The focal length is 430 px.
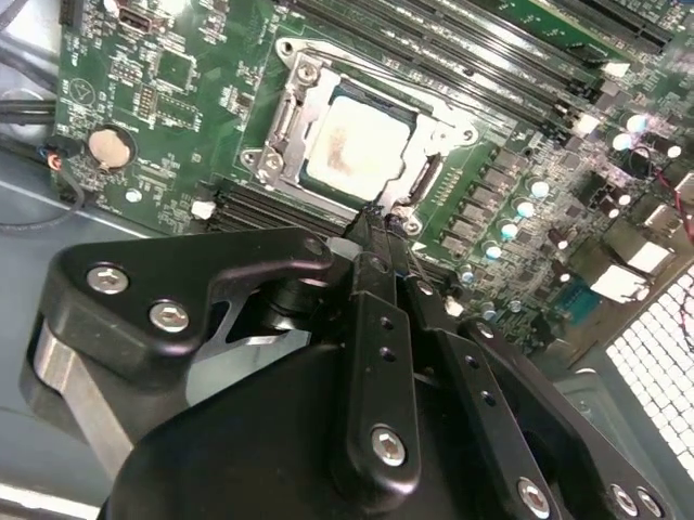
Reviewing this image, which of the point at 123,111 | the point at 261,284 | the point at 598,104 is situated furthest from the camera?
the point at 123,111

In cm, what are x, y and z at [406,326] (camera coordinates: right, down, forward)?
(1.3, 1.5, 9.4)

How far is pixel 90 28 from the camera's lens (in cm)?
19.0

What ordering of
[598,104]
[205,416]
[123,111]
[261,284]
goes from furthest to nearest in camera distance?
[123,111] > [598,104] > [261,284] > [205,416]

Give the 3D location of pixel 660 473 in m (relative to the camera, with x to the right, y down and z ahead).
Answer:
(0.133, 0.091, 0.179)

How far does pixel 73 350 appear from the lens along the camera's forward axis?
6.7 cm

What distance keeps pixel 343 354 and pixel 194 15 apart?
6.85 inches

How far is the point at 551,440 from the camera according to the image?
3.63 inches

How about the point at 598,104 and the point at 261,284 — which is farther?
the point at 598,104

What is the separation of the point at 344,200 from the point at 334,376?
0.513 feet

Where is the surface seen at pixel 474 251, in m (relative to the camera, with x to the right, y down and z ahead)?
(0.073, -0.003, 0.243)

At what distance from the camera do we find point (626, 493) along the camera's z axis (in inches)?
3.08

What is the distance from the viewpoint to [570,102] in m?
0.190

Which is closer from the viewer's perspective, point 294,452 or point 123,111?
point 294,452

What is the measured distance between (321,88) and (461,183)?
0.085 meters

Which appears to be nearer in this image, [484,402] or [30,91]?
[484,402]

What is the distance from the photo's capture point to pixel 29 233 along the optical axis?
205 mm

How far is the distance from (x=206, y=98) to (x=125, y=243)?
5.84 inches

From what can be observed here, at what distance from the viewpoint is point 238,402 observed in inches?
2.60

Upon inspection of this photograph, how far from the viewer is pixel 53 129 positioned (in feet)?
0.707

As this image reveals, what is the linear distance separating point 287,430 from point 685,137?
0.237 metres

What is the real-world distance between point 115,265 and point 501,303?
23.3 centimetres

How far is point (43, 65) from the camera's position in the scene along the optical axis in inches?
8.41
